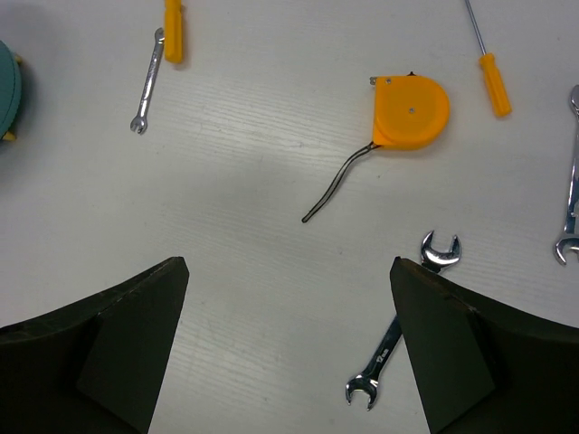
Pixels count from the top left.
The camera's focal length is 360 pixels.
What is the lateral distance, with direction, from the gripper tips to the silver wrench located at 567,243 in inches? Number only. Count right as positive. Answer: 7.8
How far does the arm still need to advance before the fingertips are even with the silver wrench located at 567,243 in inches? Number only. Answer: 2.7
